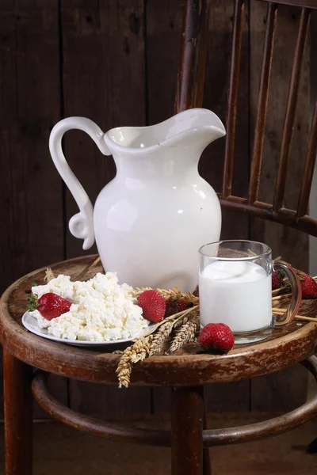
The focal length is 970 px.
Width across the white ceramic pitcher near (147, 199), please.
approximately 21.2 cm
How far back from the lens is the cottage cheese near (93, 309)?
approximately 112.5 cm
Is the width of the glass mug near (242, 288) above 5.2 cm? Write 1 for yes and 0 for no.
1
